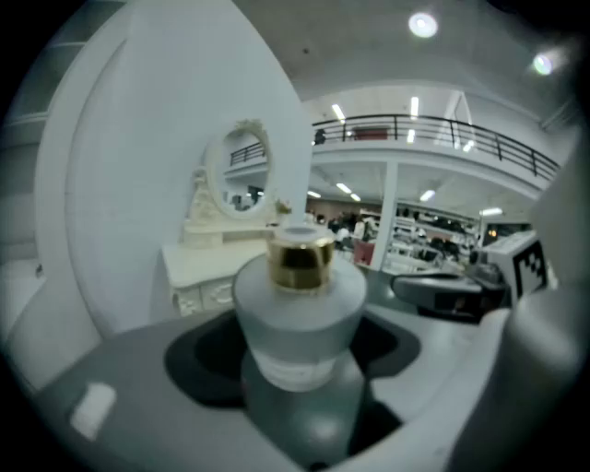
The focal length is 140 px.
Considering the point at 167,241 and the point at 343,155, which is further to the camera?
the point at 343,155

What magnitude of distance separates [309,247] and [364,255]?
11.225ft

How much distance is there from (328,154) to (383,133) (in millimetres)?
1399

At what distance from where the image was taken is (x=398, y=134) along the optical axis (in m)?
2.273

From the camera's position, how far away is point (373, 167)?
3006 mm

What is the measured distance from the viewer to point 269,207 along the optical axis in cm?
109.0

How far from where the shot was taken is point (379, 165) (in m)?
2.766

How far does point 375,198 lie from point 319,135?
10.568 ft

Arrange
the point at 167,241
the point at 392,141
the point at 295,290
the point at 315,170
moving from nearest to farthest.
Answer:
the point at 295,290 → the point at 167,241 → the point at 392,141 → the point at 315,170

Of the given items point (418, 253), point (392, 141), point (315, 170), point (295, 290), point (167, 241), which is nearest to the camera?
point (295, 290)

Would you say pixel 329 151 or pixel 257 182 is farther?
pixel 329 151

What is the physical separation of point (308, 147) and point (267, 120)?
62.9 cm

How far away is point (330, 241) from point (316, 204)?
19.458ft

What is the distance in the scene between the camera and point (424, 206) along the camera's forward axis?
8.059ft

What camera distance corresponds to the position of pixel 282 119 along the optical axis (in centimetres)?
98.7

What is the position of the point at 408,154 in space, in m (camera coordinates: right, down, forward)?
(2.297, -1.663, 2.123)

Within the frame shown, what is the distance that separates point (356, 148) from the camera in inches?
106.27

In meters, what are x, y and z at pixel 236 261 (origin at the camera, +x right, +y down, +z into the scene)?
(-0.250, 0.107, 0.556)

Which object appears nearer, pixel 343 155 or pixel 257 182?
pixel 257 182

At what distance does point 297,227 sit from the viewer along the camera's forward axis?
0.294 ft

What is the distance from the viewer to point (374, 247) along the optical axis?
2726 mm

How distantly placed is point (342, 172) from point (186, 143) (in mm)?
4143

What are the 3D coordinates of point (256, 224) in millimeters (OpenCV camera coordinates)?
(-294, -87, 1021)
